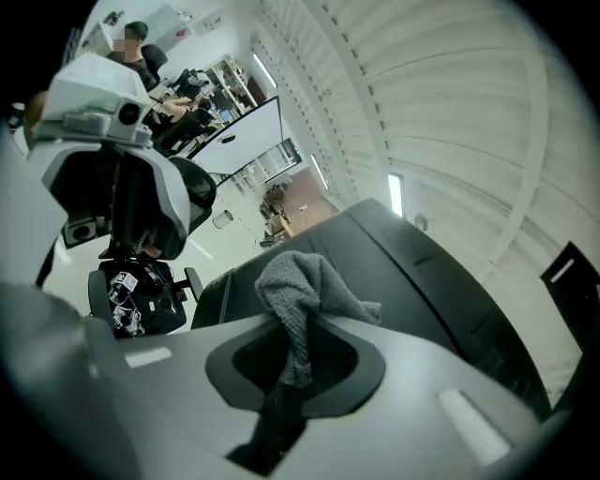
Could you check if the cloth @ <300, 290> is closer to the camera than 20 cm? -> yes
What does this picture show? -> It shows a robot's wrist-camera view of a grey cloth at its gripper, in a white workshop-like office with chairs, shelves and a person sitting in the background.
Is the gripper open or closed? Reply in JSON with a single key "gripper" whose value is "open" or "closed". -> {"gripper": "closed"}
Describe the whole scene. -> A wide fisheye view, tilted to one side, shows a bright white room with a ribbed, curved ceiling and strip lights. In the foreground a grey, textured cloth is at the gripper, with a large dark surface behind it and white and black equipment on the left. Farther back there are office chairs, shelves, a whiteboard and a seated person whose face is blurred out.
